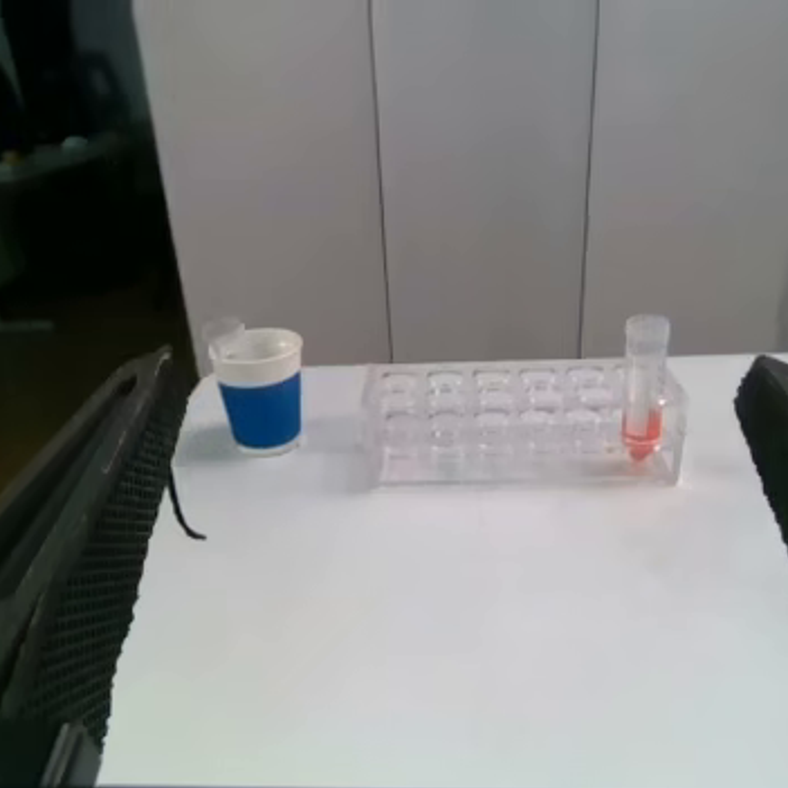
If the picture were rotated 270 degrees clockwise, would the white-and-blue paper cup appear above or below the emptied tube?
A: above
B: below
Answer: B
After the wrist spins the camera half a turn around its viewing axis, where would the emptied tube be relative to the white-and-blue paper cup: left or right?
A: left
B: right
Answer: A
